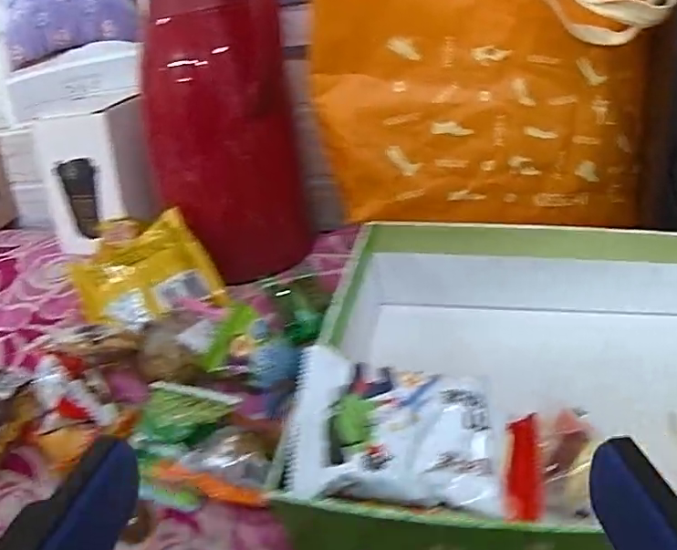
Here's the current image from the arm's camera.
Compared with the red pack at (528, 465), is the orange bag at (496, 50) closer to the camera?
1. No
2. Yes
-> 1
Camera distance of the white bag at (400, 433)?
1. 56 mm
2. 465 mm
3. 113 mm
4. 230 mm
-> 4
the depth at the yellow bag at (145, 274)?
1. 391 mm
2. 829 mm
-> 1
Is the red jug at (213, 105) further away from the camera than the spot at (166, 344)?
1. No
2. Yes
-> 2
